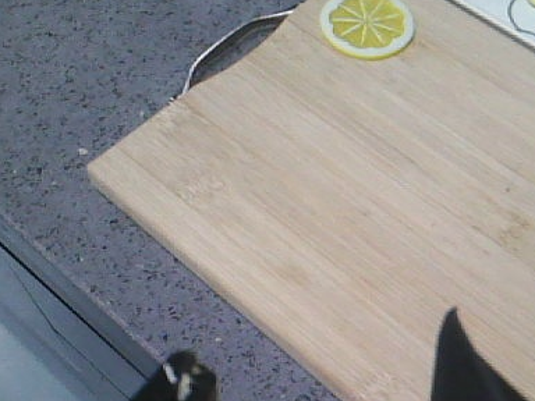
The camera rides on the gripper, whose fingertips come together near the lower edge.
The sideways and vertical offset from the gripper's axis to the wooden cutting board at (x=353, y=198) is 2 centimeters to the right and 5 centimeters down.
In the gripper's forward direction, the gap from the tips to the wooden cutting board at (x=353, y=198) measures 24 centimeters.
